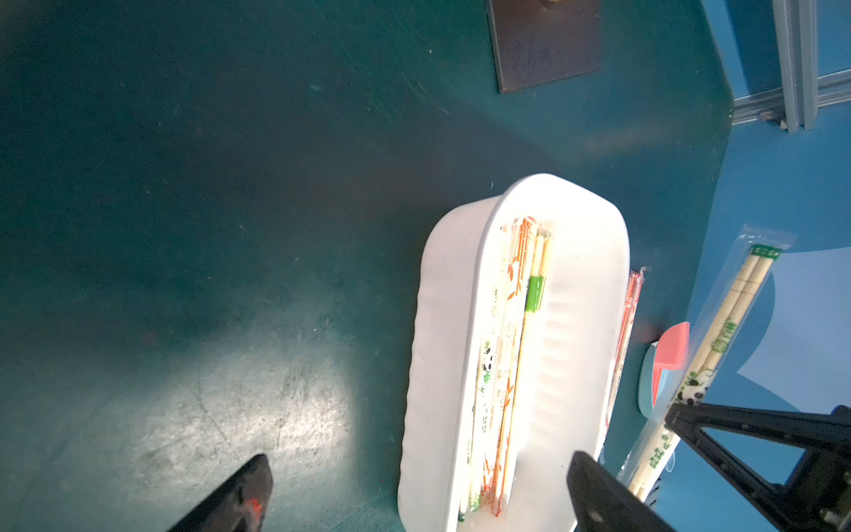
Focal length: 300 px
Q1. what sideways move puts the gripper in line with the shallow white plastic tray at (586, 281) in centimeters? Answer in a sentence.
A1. Laterally, the shallow white plastic tray lies away from the gripper tips by 13.0cm right.

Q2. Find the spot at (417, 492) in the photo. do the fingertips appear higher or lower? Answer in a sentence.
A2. In the photo, the fingertips appear higher than the spot at (417, 492).

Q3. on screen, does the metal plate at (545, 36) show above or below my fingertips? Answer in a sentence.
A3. The metal plate at (545, 36) appears above the fingertips in the picture.

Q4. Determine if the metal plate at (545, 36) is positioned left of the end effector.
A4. no

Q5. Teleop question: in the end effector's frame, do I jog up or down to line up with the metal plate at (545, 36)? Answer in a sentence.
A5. In the gripper's frame, the vertical direction toward the metal plate at (545, 36) is up.

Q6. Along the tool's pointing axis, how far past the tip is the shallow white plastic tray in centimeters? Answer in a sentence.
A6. Measured along the approach axis, the fingertips are short of the shallow white plastic tray by 14.5cm.

